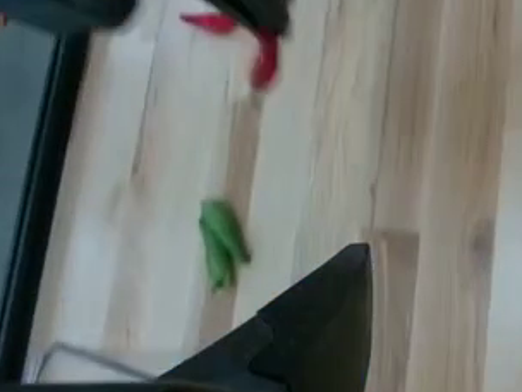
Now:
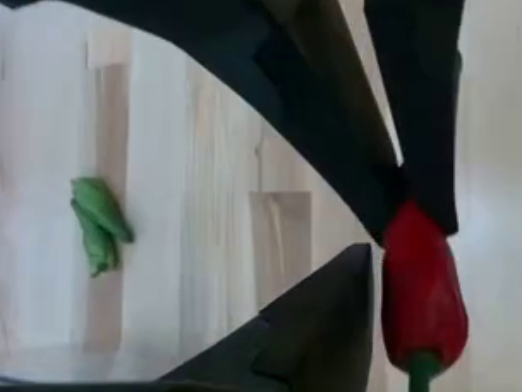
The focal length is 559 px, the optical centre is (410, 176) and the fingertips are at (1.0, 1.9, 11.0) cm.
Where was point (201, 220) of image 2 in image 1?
[314, 249]
